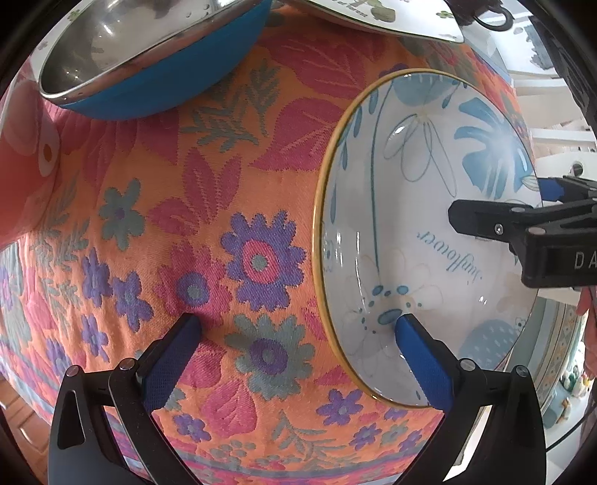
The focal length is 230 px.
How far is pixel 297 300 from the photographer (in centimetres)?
18.4

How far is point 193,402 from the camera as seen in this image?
0.177 meters

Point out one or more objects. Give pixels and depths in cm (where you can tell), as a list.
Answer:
- floral tablecloth [168, 223]: 16.7 cm
- blue steel bowl [149, 63]

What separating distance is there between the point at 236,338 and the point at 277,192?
0.413 ft

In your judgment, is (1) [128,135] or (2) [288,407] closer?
(1) [128,135]

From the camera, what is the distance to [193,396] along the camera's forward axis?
0.582 ft

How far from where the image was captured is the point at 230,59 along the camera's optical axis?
11.6 cm

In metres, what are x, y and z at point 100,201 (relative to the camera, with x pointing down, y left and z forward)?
(-0.045, 0.186, 0.156)

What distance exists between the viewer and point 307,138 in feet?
0.575

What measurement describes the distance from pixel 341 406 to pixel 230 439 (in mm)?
133

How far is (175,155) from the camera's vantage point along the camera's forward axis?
164 millimetres

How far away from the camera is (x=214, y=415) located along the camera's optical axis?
181 mm

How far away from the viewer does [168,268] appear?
169 mm

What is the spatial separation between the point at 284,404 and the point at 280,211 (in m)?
0.184

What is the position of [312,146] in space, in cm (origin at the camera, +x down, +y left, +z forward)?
(-8.5, -1.4, 17.6)

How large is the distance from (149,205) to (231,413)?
0.214 meters
